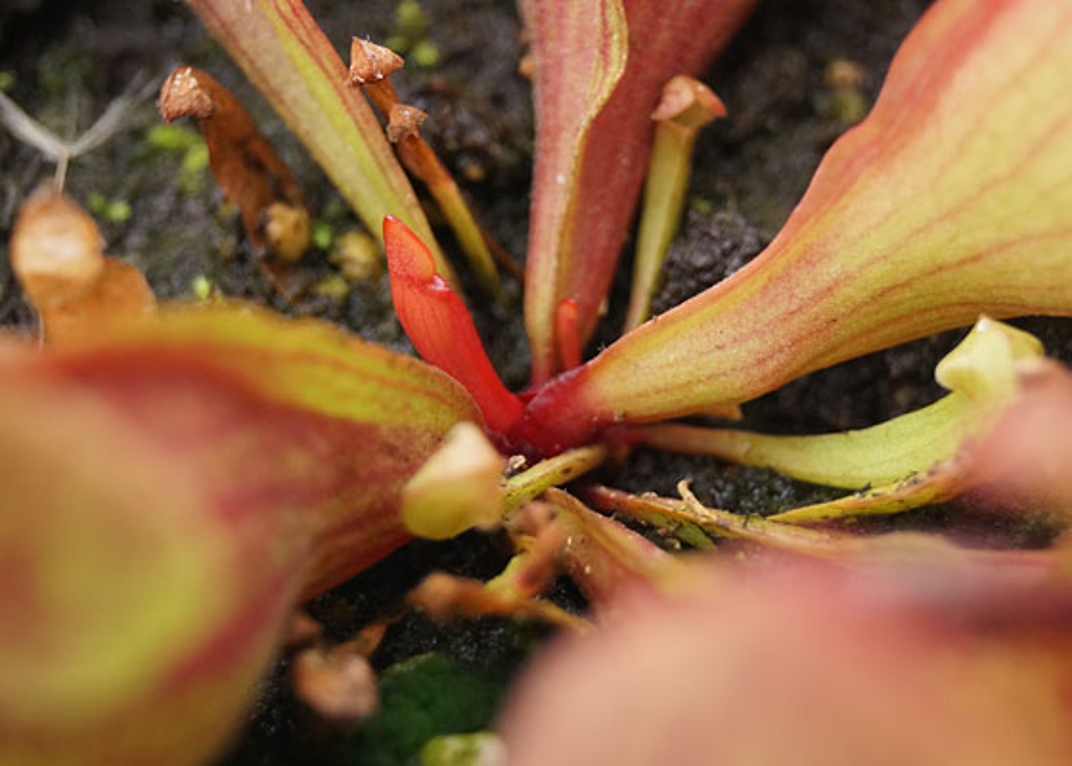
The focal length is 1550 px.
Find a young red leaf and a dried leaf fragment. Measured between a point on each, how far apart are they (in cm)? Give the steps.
Young red leaf: pixel (443, 326), depth ≈ 14.7 cm
Dried leaf fragment: pixel (242, 161), depth ≈ 16.5 cm
Difference in the image plane ≈ 2.9 cm
Depth difference = 16.5 − 14.7 = 1.8 cm
Straight-line distance = √(difference in the image plane² + depth difference²) = √(2.9² + 1.8²) = 3.4 cm
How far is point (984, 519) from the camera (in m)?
0.143
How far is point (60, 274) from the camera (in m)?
0.127
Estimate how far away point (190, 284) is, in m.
0.173
